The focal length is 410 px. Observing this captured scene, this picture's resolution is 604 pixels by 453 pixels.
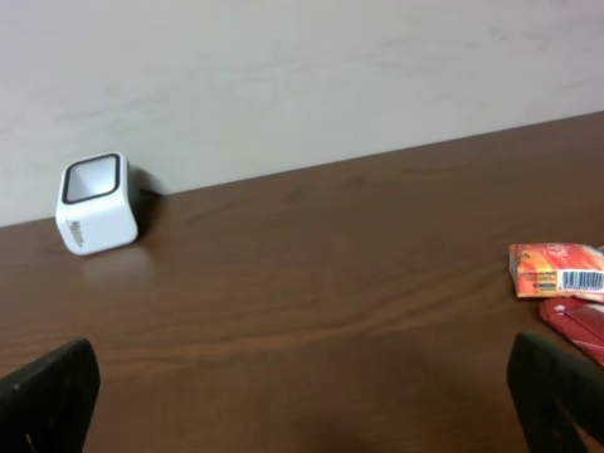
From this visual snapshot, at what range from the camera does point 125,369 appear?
330 millimetres

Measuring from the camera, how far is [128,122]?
0.55 metres

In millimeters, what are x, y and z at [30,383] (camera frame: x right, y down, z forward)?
(-50, 29, 74)

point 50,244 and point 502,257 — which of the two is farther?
point 50,244

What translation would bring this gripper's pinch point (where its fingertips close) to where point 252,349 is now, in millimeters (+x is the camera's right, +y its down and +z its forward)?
(-38, 63, 229)

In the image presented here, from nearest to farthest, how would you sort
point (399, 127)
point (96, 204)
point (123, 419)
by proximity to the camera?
point (123, 419), point (96, 204), point (399, 127)

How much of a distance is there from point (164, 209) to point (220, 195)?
0.08m

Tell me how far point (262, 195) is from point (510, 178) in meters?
0.31

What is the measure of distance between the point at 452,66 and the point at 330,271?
345 mm

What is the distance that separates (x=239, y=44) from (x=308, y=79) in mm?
98

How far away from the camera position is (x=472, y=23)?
1.703 ft

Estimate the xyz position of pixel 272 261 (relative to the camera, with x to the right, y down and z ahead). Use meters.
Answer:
(-0.031, 0.036, 0.422)

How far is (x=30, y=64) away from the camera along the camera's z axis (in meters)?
0.51

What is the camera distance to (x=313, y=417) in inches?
10.45

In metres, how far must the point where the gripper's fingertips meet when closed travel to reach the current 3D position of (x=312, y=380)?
0.21

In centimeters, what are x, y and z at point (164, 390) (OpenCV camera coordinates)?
(-10.3, 12.3, 30.4)

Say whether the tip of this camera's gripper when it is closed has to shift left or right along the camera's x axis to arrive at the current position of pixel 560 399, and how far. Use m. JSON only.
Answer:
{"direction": "right", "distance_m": 0.051}

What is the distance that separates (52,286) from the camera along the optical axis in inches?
17.91

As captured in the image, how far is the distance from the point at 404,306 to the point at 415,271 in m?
0.05

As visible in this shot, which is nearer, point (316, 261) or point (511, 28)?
point (316, 261)

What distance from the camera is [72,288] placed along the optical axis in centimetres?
44.3

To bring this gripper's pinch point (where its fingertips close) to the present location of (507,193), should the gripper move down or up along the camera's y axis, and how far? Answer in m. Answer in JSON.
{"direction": "up", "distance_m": 0.071}

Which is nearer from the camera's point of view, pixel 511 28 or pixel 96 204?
pixel 96 204

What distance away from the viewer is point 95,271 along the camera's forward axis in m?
0.47

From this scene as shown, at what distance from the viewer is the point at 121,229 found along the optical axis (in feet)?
1.59

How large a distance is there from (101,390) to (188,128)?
0.36 meters

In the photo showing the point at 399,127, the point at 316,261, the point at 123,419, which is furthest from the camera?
the point at 399,127
